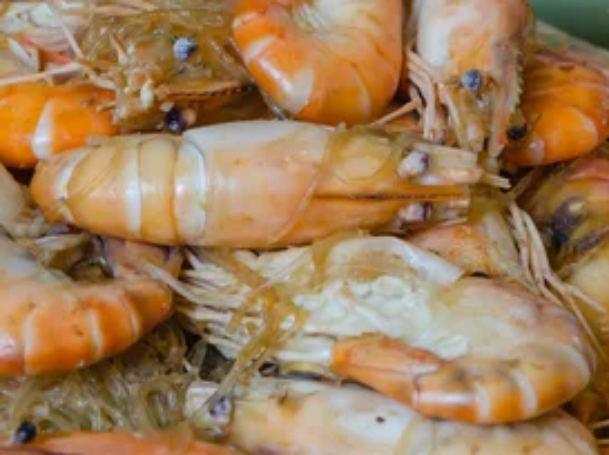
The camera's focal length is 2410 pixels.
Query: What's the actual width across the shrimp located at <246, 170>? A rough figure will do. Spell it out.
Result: Two centimetres.
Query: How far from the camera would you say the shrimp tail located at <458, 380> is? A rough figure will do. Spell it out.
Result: Forty-two centimetres.
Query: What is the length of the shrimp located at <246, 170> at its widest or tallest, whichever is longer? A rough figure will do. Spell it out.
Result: Nine centimetres.
